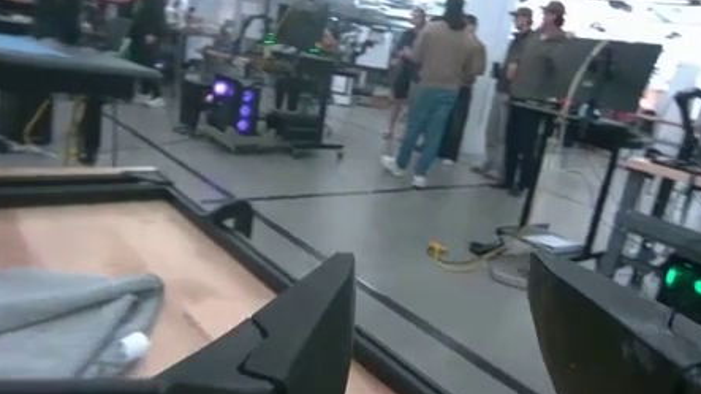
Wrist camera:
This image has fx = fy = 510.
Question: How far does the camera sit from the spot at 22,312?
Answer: 0.42 metres

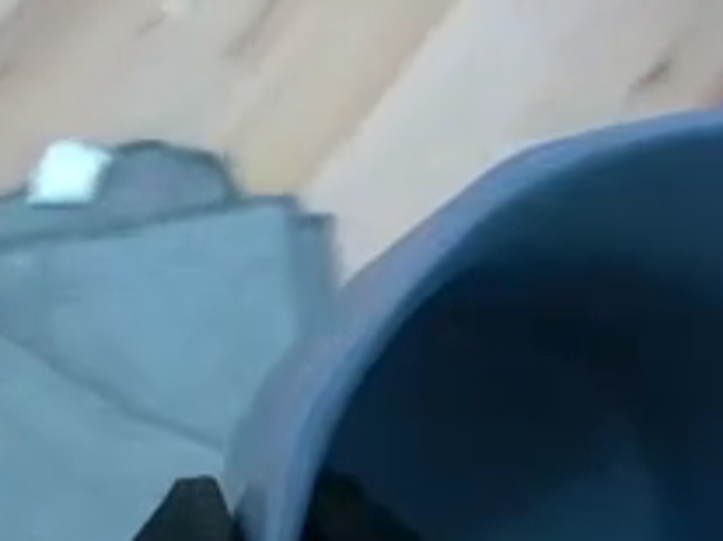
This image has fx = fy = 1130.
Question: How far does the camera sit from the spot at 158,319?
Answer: 0.38 metres

